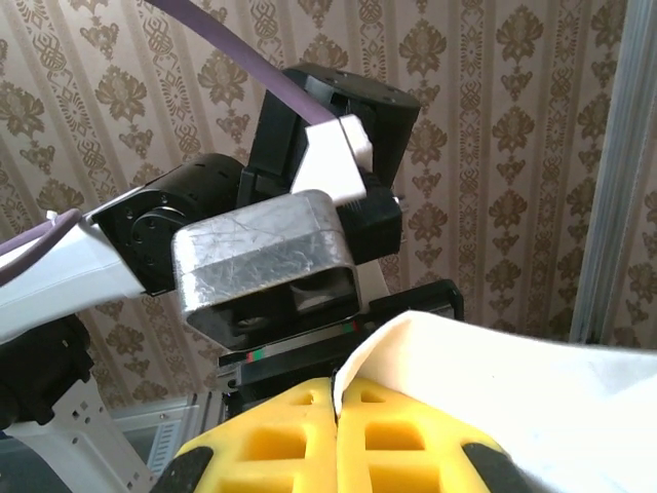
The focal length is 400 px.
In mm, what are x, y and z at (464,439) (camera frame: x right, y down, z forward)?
(21, 31, 63)

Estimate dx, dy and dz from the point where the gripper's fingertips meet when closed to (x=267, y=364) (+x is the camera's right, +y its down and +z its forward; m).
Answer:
(-0.024, 0.006, 0.047)

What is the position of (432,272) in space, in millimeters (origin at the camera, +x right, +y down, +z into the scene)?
(184, 48, 730)

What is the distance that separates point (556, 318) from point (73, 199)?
3.006 ft

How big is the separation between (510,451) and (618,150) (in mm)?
741

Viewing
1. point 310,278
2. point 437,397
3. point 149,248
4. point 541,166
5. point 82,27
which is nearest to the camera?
point 437,397

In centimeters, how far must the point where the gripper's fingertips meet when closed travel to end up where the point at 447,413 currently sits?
2.9

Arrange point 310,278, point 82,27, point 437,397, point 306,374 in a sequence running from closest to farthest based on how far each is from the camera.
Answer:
point 437,397, point 310,278, point 306,374, point 82,27

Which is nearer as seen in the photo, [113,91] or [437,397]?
[437,397]

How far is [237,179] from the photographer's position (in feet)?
0.79

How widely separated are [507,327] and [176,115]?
720 millimetres

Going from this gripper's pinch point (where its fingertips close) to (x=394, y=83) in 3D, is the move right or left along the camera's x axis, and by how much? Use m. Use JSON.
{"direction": "right", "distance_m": 0.090}

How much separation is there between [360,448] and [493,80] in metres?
0.64

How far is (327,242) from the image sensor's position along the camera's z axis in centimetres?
9.6

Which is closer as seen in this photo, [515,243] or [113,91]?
[113,91]

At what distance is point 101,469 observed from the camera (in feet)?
1.26

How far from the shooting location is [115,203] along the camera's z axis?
0.20 m

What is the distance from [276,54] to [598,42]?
46.8 cm

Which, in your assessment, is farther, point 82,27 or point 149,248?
point 82,27

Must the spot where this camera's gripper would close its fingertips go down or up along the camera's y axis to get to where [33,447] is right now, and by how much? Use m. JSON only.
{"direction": "down", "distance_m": 0.143}

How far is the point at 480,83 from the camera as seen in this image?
589 mm

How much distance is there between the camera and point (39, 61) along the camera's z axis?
0.54 m

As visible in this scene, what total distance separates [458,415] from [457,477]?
1.6 centimetres

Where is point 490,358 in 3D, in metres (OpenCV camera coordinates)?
(0.028, 0.020, 0.070)

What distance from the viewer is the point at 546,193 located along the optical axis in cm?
68.1

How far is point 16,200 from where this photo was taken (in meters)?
0.62

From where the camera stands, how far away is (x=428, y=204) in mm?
668
